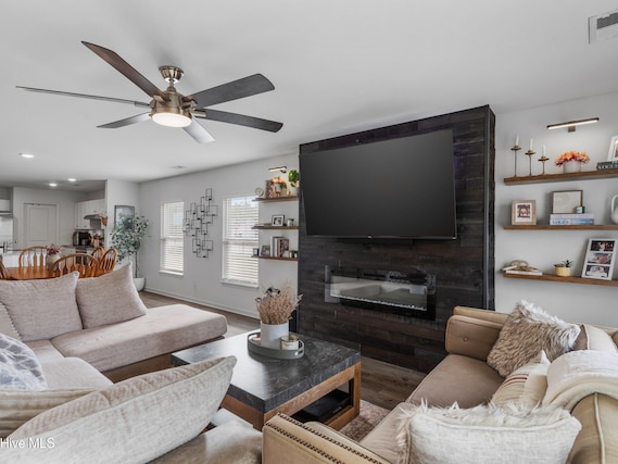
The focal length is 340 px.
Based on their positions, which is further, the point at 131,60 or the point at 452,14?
the point at 131,60

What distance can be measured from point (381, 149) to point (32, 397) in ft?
10.0

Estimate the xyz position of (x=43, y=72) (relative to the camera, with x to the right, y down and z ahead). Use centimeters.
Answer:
(-184, -111, 232)

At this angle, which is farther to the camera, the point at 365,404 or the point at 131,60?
the point at 365,404

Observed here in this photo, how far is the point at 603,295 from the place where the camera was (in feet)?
9.09

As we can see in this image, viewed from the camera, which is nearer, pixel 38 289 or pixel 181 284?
pixel 38 289

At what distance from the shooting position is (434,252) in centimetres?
325

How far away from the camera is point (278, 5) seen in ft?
5.50

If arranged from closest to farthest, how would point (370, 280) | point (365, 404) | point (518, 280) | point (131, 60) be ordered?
point (131, 60) → point (365, 404) → point (518, 280) → point (370, 280)

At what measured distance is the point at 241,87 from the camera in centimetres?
192

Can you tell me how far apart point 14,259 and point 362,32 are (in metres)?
6.05

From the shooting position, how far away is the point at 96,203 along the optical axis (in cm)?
801

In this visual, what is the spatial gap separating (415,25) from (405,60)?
0.37 m

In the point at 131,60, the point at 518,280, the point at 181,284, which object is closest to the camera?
the point at 131,60

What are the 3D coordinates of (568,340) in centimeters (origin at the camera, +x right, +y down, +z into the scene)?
(128, 53, 168)

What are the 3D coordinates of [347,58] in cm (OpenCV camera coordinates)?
(25, -113, 219)

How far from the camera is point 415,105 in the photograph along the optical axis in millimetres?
3016

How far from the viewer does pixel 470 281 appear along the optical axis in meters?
3.04

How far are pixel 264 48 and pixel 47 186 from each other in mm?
8581

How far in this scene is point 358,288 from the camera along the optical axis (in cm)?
381

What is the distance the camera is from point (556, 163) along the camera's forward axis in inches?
113

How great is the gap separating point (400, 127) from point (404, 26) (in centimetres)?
167

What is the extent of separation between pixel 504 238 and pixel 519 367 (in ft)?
5.50
